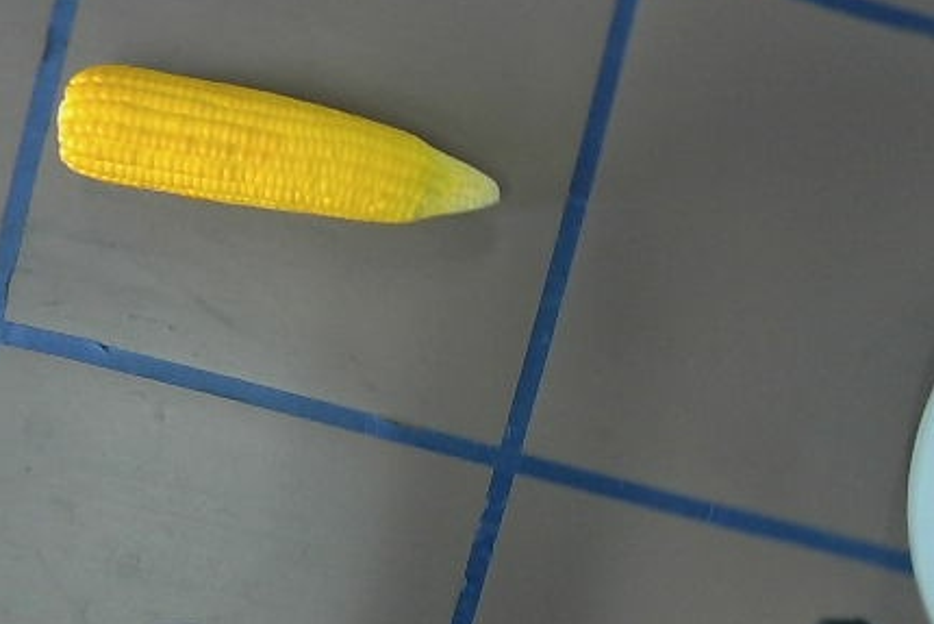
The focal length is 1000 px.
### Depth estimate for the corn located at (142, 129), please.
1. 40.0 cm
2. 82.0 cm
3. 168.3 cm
1. 40.0 cm

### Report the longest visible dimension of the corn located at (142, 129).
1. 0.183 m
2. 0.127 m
1. 0.183 m

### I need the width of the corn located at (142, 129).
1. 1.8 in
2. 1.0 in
1. 1.8 in

